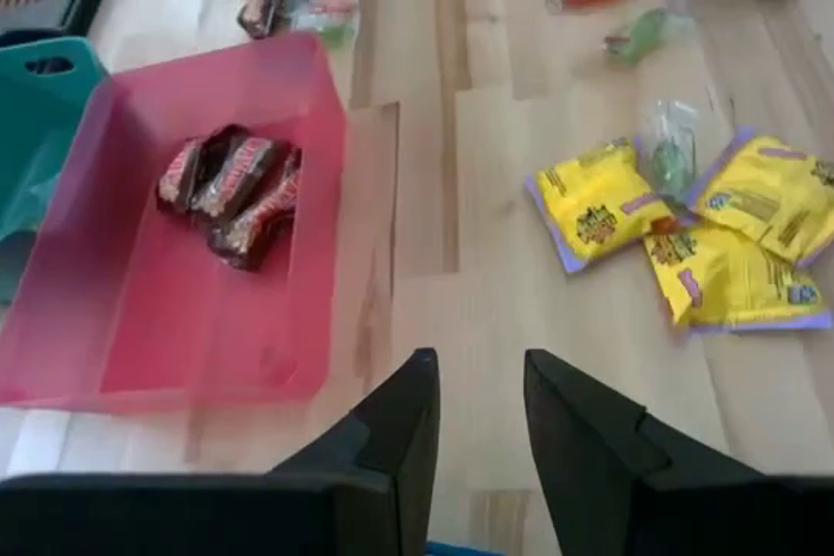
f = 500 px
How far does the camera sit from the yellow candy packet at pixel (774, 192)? 27.3cm
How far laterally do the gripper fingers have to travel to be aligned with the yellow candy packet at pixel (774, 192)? Right 17.6cm
